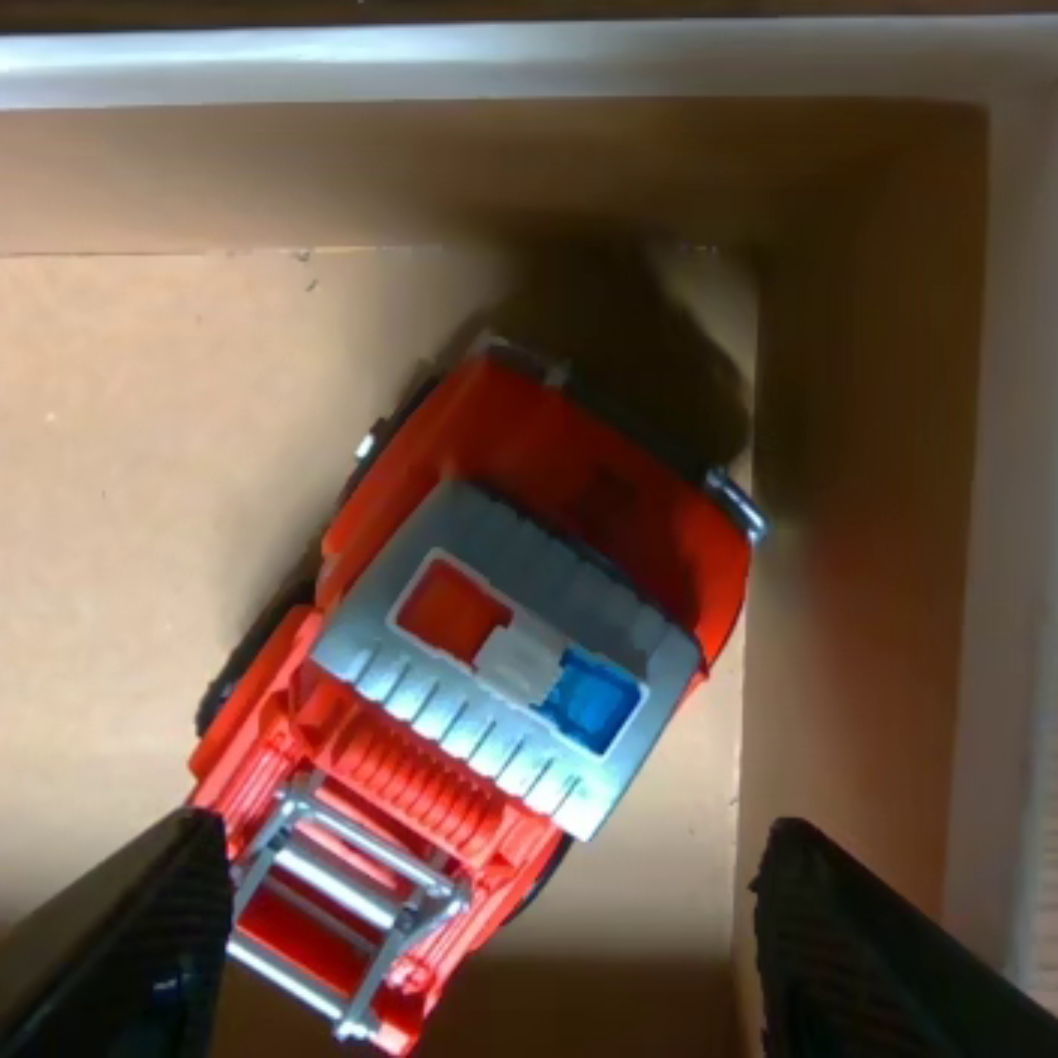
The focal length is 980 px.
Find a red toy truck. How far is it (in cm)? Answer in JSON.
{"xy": [446, 692], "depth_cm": 11.0}
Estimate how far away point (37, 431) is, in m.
0.182
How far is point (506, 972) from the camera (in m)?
0.192
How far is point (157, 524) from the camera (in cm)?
18.3
